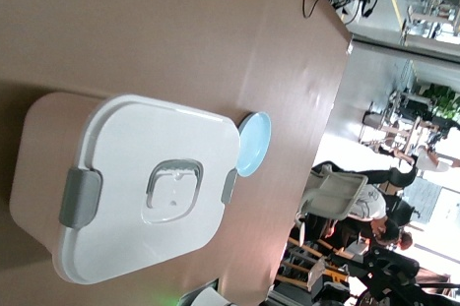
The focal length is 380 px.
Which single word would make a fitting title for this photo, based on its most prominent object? Container
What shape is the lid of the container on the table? Rectangular with rounded corners
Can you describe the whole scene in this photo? The view is turned sideways and shows a brown tabletop holding a lidded storage container with grey latches and a round light blue dish. Beyond the table is a bright, busy room with people, chairs and other furniture.
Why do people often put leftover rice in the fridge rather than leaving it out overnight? Keeping it cold slows the growth of bacteria that could make someone ill.
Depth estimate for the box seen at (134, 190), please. 47.4 cm
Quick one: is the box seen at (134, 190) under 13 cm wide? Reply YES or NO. NO
